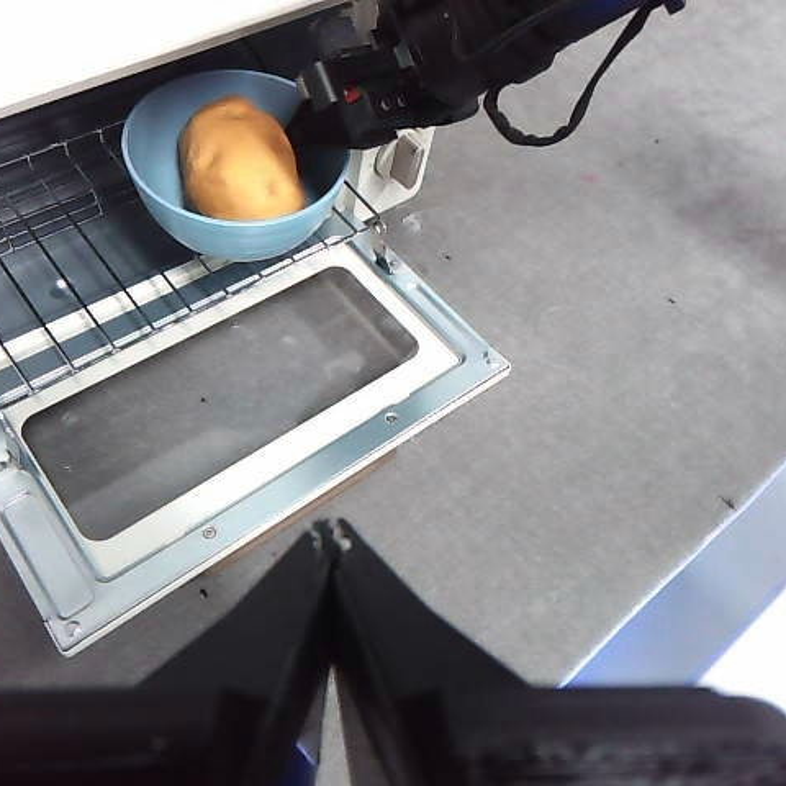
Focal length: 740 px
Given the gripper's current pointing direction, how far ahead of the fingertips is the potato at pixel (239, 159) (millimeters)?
305 millimeters
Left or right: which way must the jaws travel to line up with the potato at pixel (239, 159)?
left
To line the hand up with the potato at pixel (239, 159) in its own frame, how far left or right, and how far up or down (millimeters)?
left 48 millimeters and up 49 millimeters
